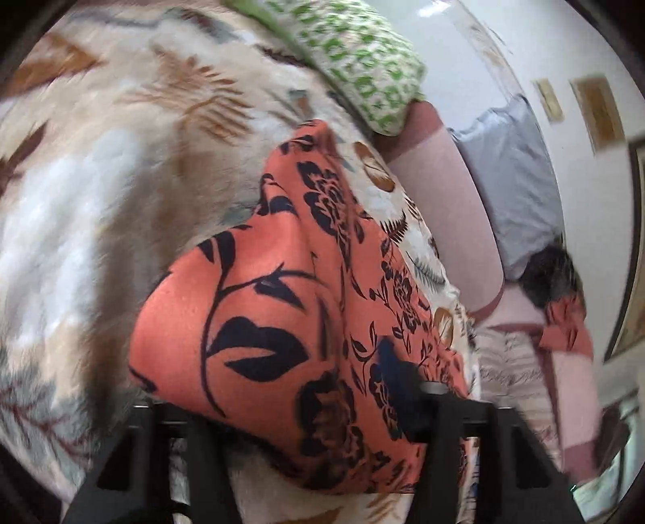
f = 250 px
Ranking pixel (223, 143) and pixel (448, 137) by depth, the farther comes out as pixel (448, 137).
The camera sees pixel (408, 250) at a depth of 43.3 cm.
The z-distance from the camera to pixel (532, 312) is 77.1 cm.
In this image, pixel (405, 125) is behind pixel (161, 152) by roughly 41.8 cm.
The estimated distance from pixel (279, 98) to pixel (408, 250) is 33.2 cm.
